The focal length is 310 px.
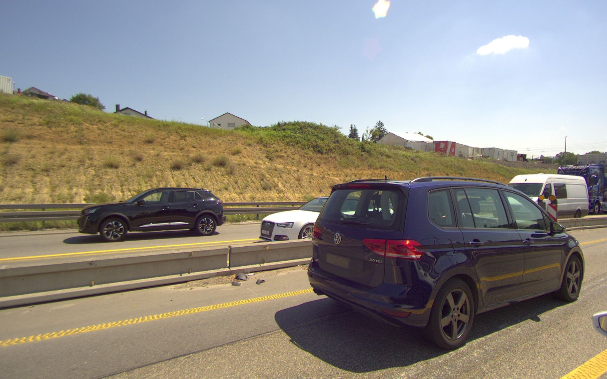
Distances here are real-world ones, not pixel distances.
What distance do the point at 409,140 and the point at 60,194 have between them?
159 feet

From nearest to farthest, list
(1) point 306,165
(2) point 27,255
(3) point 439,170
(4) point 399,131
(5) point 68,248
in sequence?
1. (2) point 27,255
2. (5) point 68,248
3. (1) point 306,165
4. (3) point 439,170
5. (4) point 399,131

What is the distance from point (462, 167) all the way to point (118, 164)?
35377mm

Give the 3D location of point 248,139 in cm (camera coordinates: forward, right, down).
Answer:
(2553, -473, -414)

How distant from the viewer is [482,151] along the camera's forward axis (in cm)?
6443

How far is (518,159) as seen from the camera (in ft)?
227

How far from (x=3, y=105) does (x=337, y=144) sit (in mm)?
24116

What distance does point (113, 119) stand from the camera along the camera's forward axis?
20739 mm

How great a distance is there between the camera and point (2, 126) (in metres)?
16.8

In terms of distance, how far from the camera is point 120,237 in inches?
356

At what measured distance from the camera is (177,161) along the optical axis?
1937 centimetres

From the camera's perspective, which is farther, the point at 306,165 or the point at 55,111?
the point at 306,165

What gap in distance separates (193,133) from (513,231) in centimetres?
2321

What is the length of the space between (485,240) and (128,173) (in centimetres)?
1826

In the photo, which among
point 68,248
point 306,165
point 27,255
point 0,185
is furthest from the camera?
point 306,165

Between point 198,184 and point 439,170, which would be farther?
point 439,170

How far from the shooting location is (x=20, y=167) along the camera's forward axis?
14812 mm

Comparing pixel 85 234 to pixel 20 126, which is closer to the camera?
pixel 85 234

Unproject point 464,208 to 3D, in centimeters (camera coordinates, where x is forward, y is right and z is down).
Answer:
(333, 169, 18)

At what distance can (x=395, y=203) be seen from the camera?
2.74 metres

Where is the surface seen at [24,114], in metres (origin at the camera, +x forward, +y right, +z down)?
(18.45, -16.67, -4.42)

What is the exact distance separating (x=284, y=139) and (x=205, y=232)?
1853cm

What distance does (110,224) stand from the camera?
8.88m
